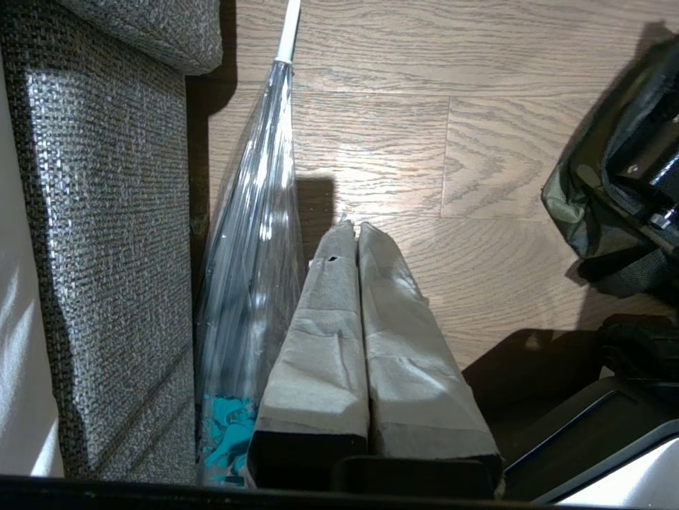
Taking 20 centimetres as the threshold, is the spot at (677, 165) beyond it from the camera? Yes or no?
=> Yes
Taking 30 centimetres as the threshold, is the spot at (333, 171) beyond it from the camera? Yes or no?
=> Yes
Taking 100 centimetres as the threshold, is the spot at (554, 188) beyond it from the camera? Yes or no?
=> No
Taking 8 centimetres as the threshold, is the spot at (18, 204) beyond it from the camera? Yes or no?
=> Yes
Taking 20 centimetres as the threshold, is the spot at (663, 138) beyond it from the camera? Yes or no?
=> Yes
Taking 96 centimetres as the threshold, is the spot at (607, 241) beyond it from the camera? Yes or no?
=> No
